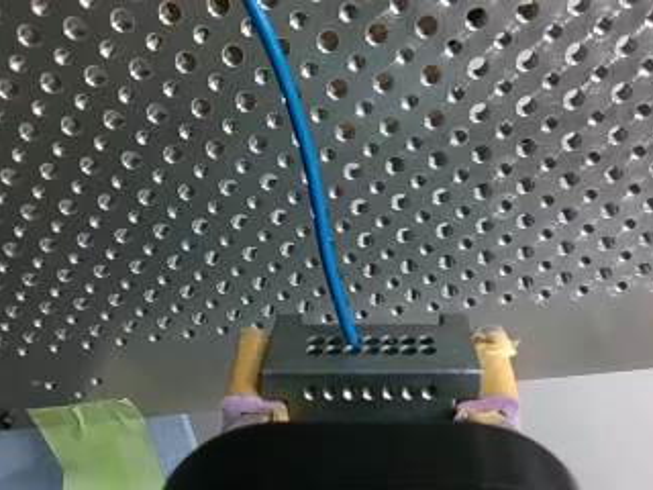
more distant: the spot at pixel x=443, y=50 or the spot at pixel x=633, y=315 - the spot at pixel x=633, y=315
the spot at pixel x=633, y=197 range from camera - 28.7 cm
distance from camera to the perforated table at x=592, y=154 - 28.0 cm
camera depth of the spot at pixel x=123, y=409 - 39.6 cm
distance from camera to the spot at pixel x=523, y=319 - 33.5 cm
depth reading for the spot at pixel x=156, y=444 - 43.0 cm
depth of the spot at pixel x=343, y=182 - 29.1 cm
